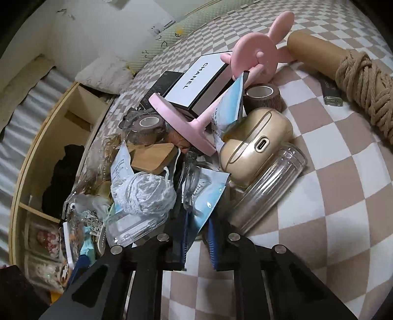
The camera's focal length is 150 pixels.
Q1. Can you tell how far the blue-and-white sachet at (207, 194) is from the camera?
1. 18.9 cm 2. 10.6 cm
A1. 2

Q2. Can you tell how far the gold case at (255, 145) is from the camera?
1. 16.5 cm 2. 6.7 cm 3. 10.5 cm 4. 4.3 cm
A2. 3

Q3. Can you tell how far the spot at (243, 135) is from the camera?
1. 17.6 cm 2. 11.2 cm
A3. 2

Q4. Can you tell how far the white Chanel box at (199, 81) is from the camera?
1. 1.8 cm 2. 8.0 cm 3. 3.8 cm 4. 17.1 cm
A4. 4

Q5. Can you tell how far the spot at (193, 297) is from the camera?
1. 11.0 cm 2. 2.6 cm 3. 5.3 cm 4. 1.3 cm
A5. 1

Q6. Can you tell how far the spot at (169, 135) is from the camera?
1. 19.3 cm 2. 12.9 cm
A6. 1

